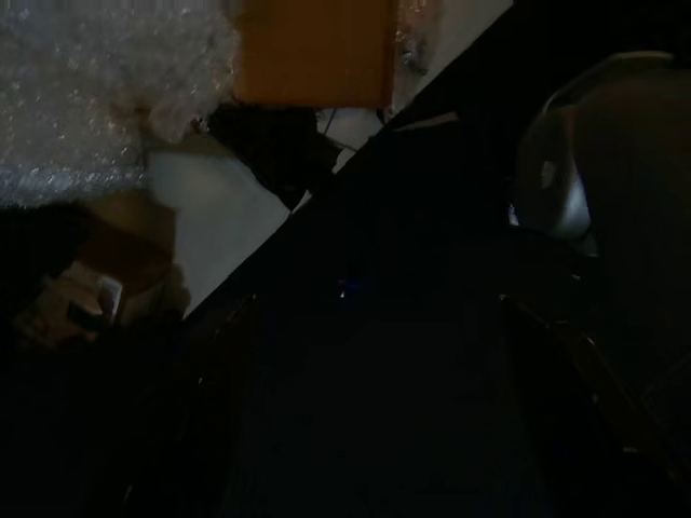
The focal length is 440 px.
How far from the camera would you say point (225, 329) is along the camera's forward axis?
88 mm

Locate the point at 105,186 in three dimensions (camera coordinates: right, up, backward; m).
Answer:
(-0.153, 0.045, -0.279)

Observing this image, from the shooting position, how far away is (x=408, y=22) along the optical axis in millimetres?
496

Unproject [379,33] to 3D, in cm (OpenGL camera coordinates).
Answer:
(2.8, 20.9, -41.6)

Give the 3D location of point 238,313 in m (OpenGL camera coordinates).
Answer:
(-0.024, -0.012, -0.096)

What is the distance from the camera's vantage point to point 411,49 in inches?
20.18

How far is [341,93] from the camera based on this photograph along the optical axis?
39.3 centimetres

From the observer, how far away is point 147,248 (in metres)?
0.802

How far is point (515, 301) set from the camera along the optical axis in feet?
0.338

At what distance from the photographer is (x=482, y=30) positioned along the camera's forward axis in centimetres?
52.4

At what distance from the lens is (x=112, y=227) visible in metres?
0.805

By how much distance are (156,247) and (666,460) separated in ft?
2.791

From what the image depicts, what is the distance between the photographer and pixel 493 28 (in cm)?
52.0
